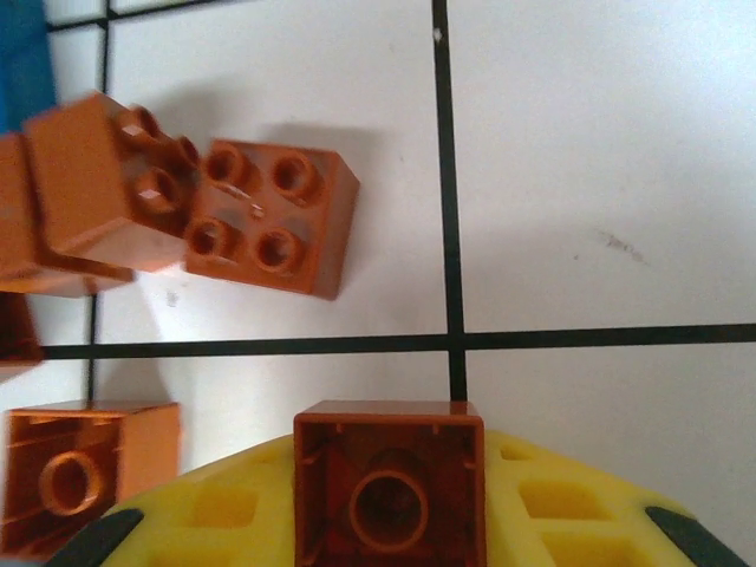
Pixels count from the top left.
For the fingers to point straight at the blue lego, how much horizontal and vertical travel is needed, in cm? Left: 10.1 centimeters, then up: 6.5 centimeters
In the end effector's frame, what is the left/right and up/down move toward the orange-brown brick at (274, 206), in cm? Left: 2.5 centimeters, then up: 4.3 centimeters
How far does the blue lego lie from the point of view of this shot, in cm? ~13.1 centimeters
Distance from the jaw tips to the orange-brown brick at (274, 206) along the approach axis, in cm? ~3.1 centimeters
